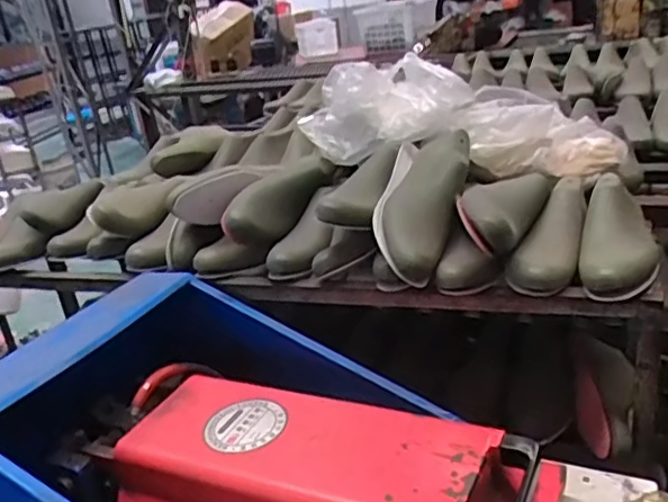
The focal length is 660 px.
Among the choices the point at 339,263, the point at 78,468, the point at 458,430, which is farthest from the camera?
the point at 339,263

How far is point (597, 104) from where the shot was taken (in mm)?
1664

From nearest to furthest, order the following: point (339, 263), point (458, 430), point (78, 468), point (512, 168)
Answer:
1. point (458, 430)
2. point (78, 468)
3. point (339, 263)
4. point (512, 168)

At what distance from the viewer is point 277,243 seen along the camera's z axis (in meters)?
1.037

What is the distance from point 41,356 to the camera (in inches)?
33.63

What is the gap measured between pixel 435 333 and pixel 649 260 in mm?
500

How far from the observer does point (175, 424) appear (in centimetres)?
79.0

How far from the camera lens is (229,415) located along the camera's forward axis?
0.793 meters

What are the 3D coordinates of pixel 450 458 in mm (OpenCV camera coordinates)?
(119, 212, 671)

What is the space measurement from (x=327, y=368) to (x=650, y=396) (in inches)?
16.78

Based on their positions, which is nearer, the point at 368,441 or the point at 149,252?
the point at 368,441

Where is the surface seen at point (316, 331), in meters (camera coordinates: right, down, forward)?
(-0.037, 0.169, 1.381)

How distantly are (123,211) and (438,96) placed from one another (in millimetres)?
544

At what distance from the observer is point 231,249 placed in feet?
3.290

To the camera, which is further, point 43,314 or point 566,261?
point 43,314

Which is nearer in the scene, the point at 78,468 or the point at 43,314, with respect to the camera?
the point at 78,468

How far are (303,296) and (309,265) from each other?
0.164ft

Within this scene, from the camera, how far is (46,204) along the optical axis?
114.8 centimetres

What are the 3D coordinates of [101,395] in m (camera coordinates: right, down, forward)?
(-0.317, 0.197, 0.894)

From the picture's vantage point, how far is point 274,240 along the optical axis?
3.346 ft

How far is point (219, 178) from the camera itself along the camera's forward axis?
1042mm

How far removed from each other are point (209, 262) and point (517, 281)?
1.517 ft

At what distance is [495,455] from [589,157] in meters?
0.549
